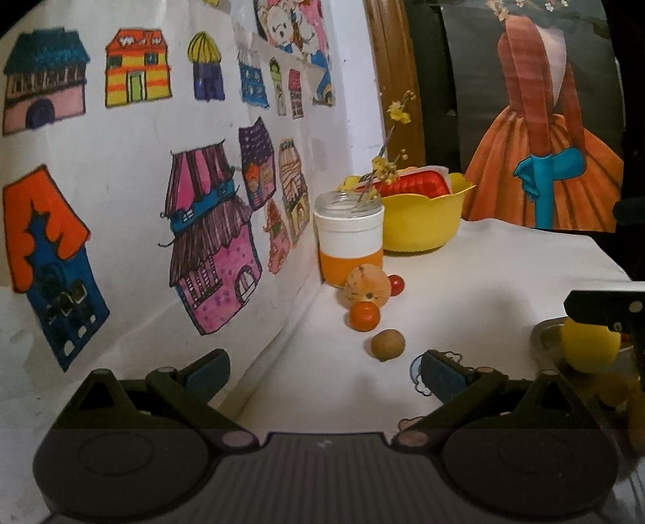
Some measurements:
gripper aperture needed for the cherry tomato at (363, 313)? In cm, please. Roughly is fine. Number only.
3
